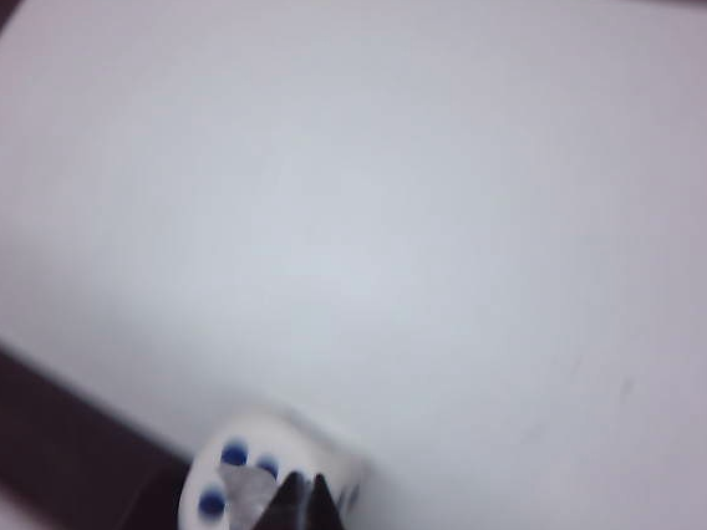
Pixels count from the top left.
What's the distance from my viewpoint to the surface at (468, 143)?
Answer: 0.438m
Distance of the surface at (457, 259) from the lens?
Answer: 0.412m
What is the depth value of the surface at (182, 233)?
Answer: 0.461m
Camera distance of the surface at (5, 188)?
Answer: 0.508m
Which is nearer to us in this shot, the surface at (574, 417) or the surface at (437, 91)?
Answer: the surface at (574, 417)
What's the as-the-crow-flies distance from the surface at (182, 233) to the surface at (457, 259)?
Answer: 0.221m
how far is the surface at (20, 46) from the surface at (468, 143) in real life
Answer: 0.446m
